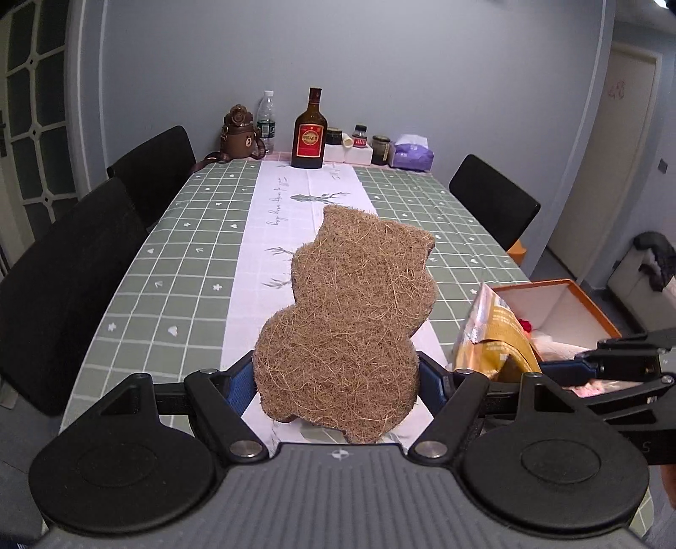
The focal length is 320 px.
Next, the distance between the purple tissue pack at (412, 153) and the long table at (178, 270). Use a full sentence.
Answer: Measured in 3D, the distance from the purple tissue pack at (412, 153) to the long table at (178, 270) is 87.5 centimeters.
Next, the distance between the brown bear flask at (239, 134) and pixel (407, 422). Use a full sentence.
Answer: Measured in 3D, the distance from the brown bear flask at (239, 134) to pixel (407, 422) is 92.6 centimeters.
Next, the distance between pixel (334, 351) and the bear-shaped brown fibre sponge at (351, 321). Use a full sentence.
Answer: Measured in 3D, the distance from pixel (334, 351) to the bear-shaped brown fibre sponge at (351, 321) is 1.6 centimeters.
